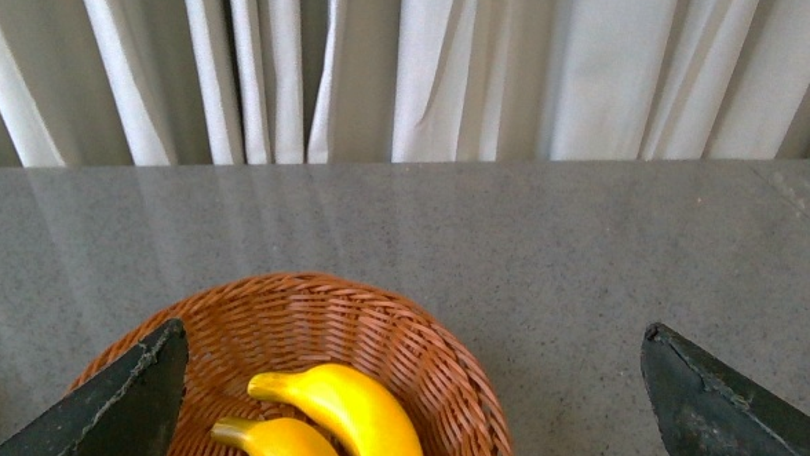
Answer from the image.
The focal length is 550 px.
Robot self-check: advance 10cm in gripper direction; still short of the brown wicker basket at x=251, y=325? (yes/no)
Yes
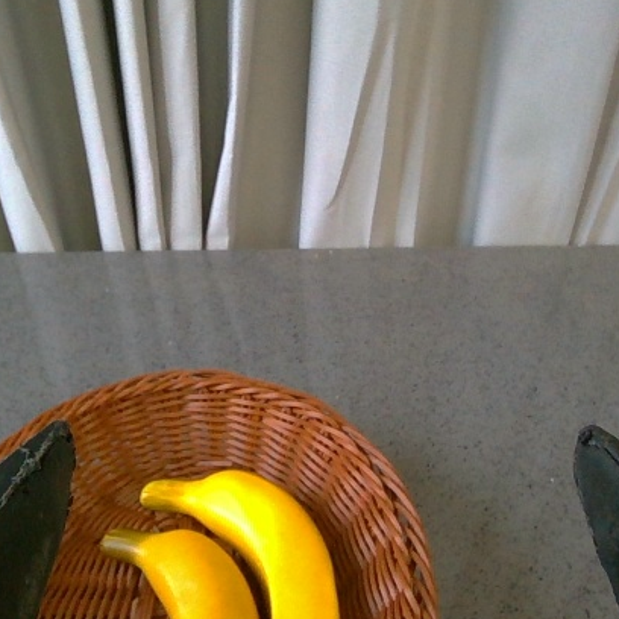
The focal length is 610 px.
Robot self-check: advance 7cm in gripper direction; still short of the banana at x=199, y=583? (yes/no)
Yes
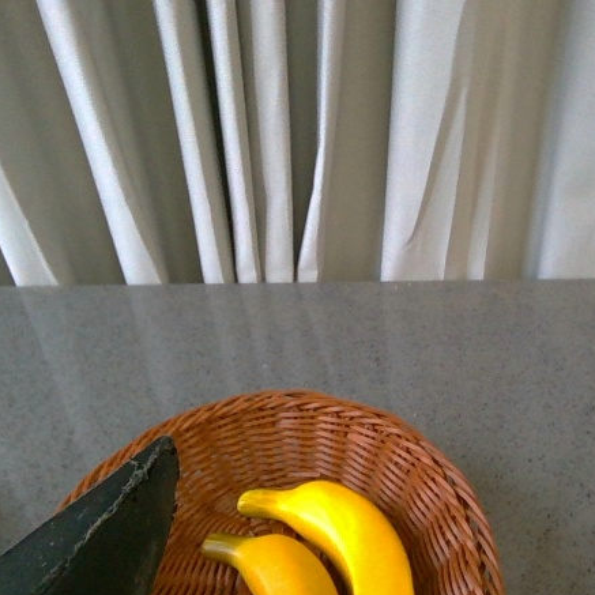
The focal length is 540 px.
Robot self-check: advance 6cm in gripper direction; still short of the banana at x=290, y=584? (yes/no)
Yes
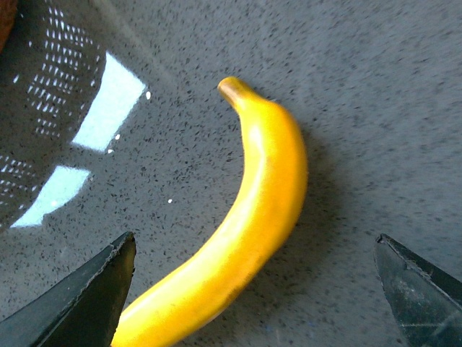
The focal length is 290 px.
Robot self-check: advance 1cm in gripper direction; still short of the banana? (yes/no)
Yes
